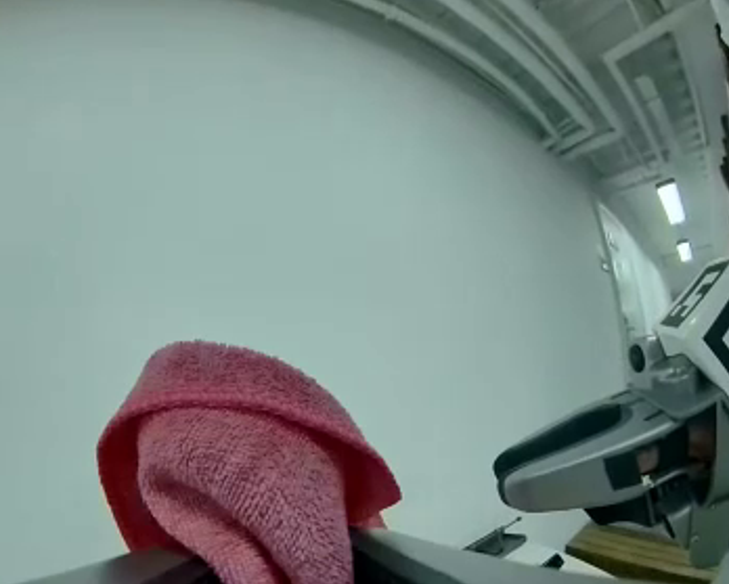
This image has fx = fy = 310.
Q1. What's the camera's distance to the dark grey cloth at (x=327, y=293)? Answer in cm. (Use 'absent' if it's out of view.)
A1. absent

Q2. Looking from the camera, how much further away is the spot at pixel (x=464, y=375) than the cloth at (x=258, y=530)? Answer in cm. (Use 'absent' if it's out of view.)
A2. About 89.3 centimetres.

Q3. Distance from the spot at pixel (x=524, y=189) to the spot at pixel (x=507, y=528)? Answer in cm.
A3. About 149.4 centimetres.

